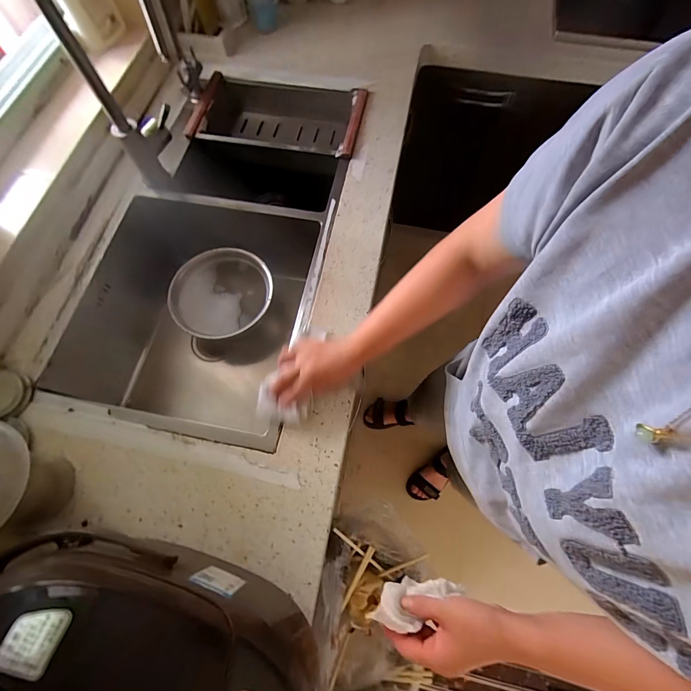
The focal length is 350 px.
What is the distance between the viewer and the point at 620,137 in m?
0.184

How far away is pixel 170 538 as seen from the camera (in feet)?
1.565

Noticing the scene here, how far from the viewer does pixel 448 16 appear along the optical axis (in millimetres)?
988

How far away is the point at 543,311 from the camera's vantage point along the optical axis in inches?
10.11

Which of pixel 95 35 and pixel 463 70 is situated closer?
pixel 95 35

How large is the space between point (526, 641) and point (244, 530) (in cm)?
34.6

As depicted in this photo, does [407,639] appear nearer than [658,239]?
No

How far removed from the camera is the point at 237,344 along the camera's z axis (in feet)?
2.818

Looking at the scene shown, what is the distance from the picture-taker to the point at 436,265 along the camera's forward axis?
1.343ft

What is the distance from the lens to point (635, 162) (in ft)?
0.587

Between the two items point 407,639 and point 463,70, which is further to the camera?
point 463,70

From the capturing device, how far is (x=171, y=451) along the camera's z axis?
0.520 metres

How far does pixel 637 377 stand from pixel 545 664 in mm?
288

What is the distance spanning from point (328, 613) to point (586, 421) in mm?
482

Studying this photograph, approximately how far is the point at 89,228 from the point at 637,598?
2.943 feet

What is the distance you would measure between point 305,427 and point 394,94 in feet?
2.507

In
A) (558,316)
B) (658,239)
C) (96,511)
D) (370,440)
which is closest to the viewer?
(658,239)

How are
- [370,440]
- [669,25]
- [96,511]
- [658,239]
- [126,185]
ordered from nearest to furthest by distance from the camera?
1. [658,239]
2. [96,511]
3. [126,185]
4. [669,25]
5. [370,440]

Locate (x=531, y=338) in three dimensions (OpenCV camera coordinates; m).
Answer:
(0.141, -0.005, 0.264)

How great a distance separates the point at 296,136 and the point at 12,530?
92.2cm

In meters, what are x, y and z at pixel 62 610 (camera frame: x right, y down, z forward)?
(-0.221, 0.207, 0.274)

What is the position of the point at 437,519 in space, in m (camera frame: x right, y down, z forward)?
(0.307, 0.585, 1.175)

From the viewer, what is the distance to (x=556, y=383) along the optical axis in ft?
0.790
